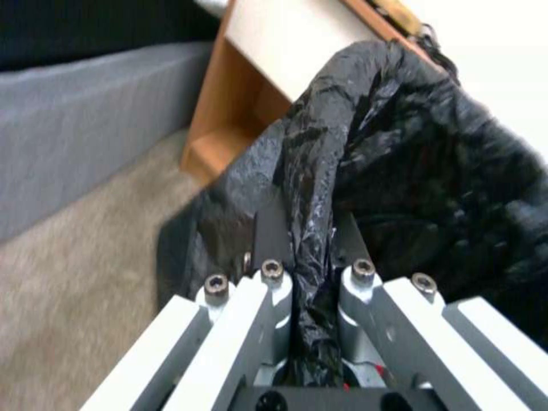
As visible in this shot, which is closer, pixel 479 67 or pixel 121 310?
pixel 121 310

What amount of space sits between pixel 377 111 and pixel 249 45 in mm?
424

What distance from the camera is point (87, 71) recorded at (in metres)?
0.404

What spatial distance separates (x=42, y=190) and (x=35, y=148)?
2.66 inches

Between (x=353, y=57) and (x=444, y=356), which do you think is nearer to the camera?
(x=444, y=356)

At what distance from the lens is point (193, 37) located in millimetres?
610

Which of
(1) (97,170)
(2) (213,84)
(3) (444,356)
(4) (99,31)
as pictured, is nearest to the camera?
(3) (444,356)

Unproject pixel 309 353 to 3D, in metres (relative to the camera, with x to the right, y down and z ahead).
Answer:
(0.012, 0.037, 0.093)

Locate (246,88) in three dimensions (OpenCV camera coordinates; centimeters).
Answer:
(-7.3, -23.6, 75.5)

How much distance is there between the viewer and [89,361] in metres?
0.392

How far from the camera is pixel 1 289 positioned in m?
0.383

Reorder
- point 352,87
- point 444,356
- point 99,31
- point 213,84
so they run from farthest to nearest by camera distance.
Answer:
1. point 213,84
2. point 99,31
3. point 352,87
4. point 444,356

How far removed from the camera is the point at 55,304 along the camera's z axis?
0.407 metres

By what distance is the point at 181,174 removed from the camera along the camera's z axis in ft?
2.223

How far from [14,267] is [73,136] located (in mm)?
166

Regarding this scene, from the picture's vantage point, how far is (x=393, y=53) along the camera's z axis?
0.490ft

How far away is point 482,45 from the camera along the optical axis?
24.31 inches

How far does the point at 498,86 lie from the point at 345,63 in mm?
700

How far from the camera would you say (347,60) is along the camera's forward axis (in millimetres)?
141

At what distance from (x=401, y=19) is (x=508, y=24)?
0.332 metres

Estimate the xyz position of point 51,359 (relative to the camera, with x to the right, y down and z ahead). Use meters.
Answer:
(-0.300, 0.157, 0.371)

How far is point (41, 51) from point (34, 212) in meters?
0.188

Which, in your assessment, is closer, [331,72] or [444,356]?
[444,356]
